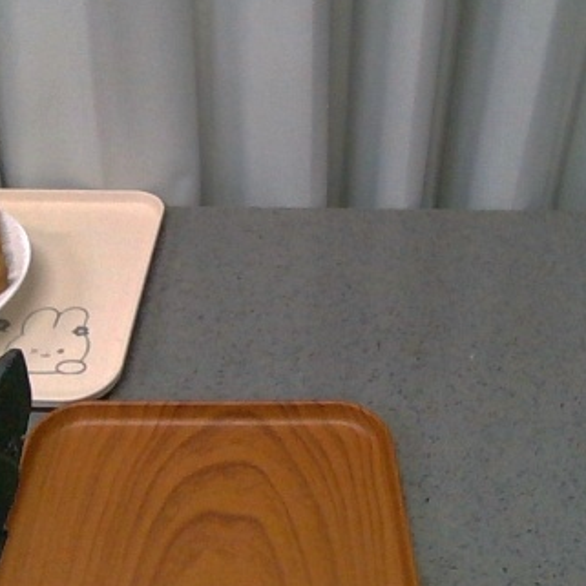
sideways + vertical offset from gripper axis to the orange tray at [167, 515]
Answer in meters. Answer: 0.06 m to the left, 0.28 m down
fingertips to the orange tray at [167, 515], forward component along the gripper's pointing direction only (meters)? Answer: 0.18 m
